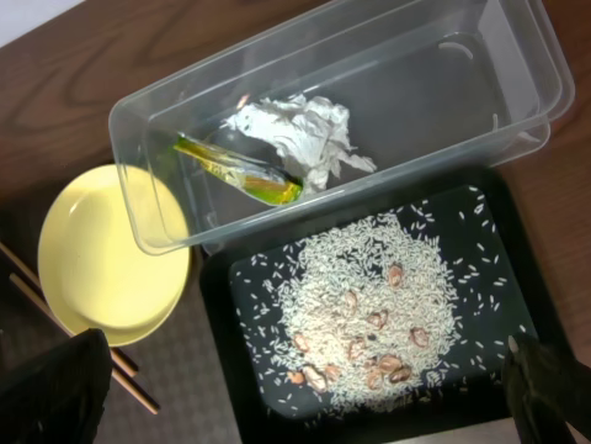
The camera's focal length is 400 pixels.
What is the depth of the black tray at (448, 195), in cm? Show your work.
True size ≈ 28.5 cm
Opposite edges: (221, 364), (540, 278)
Size in pixels = √((540 - 221)² + (364 - 278)²) = 330 px
Depth = focal length × true size / size in pixels = 400 × 28.5 / 330 = 34.5 cm
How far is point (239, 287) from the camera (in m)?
0.39
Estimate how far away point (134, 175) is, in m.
0.33
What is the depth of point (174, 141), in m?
0.39
